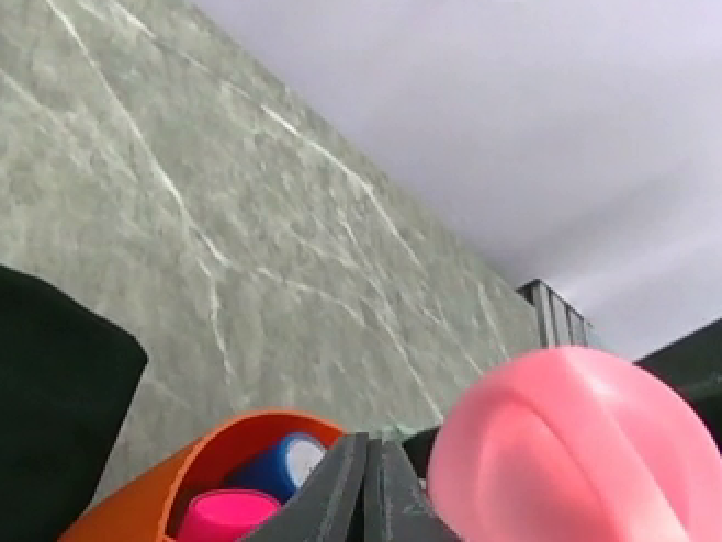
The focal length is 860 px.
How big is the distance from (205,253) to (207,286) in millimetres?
20

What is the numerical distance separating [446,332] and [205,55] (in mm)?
235

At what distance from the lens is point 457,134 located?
642 mm

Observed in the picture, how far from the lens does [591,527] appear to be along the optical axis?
10.2cm

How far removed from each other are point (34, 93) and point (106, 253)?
0.08 m

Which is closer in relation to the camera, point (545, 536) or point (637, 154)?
point (545, 536)

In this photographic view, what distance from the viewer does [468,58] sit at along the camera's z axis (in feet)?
1.96

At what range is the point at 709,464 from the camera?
0.11 meters

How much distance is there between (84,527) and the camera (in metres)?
0.25

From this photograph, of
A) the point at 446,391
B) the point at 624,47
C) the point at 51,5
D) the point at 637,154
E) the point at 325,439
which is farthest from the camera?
the point at 637,154

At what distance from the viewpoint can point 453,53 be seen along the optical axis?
595 mm

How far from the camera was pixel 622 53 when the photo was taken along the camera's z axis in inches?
23.46

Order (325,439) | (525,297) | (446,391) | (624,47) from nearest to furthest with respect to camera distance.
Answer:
(325,439)
(446,391)
(624,47)
(525,297)

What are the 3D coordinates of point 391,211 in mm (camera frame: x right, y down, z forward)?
(22, -41, 614)

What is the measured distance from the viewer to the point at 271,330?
0.45 meters

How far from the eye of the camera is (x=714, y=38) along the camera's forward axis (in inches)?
23.13

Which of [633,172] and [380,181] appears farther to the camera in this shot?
[633,172]

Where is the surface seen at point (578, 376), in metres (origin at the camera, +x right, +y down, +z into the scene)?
(0.028, 0.014, 0.108)

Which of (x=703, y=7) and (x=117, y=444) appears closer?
(x=117, y=444)

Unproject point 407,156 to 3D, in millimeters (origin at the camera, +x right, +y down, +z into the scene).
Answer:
(35, -85, 656)

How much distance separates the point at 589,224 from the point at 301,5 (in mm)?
298

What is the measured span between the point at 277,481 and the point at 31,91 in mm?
233

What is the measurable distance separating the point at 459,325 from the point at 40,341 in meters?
0.36
